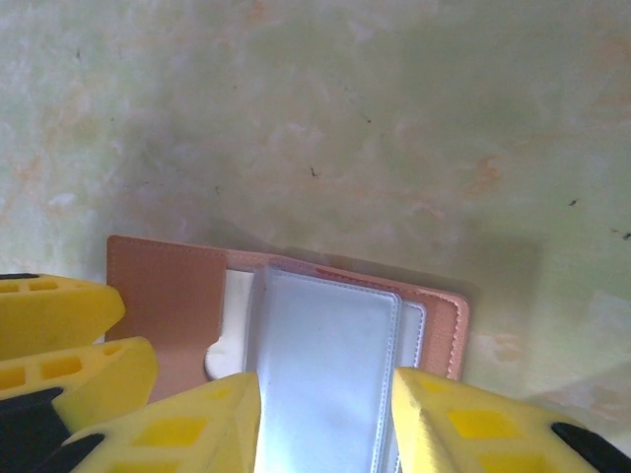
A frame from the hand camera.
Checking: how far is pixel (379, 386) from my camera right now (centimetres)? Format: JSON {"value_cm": 14.0}
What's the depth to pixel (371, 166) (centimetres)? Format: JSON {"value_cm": 14.7}
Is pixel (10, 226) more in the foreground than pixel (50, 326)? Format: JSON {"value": false}
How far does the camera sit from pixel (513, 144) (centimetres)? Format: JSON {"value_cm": 12.4}
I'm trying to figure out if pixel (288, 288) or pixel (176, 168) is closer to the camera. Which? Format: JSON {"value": "pixel (288, 288)"}
